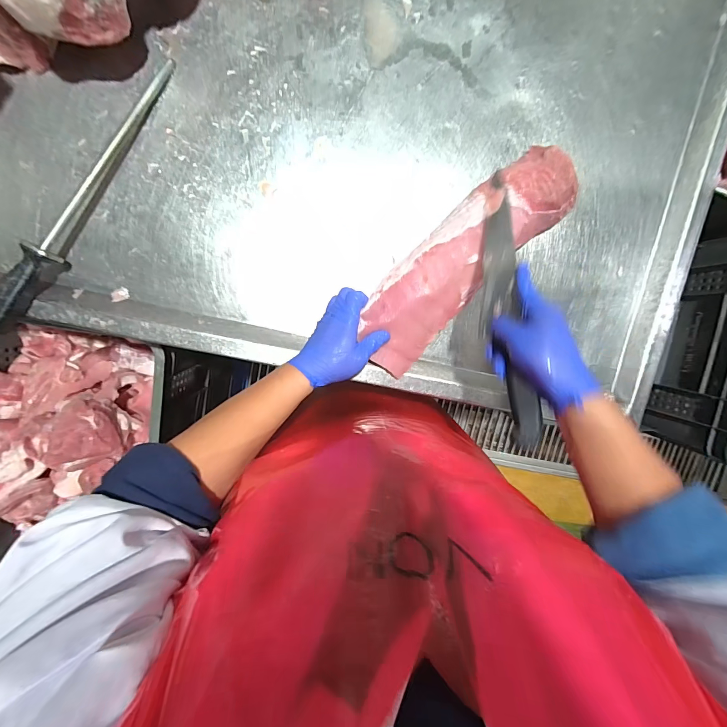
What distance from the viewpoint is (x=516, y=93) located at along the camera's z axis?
19.92 inches

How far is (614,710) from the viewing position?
0.16m

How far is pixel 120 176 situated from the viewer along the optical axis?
0.47m

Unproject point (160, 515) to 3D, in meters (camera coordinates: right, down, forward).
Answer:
(-0.177, 0.133, 0.305)

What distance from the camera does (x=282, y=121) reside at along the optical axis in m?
0.48

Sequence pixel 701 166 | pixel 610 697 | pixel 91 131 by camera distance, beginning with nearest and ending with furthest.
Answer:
pixel 610 697 < pixel 91 131 < pixel 701 166

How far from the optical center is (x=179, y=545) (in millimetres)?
287

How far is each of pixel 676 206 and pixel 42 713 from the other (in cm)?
81.8

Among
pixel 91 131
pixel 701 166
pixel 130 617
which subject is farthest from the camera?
pixel 701 166

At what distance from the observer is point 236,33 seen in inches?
18.39

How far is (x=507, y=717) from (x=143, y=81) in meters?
0.71

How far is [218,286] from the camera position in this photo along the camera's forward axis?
0.50 meters

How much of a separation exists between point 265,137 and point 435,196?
0.832 ft

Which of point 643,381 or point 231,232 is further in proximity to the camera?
point 643,381

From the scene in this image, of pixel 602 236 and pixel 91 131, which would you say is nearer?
pixel 91 131

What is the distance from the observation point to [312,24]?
47.1 cm

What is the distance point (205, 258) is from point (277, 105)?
9.20 inches

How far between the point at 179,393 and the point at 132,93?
0.50 m

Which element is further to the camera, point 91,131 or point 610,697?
point 91,131

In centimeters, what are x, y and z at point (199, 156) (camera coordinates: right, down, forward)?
(-22.5, -28.5, 48.0)

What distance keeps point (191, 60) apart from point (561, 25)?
0.52m

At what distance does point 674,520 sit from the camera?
0.953 feet

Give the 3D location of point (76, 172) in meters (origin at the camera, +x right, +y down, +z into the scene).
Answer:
(-0.386, -0.256, 0.468)
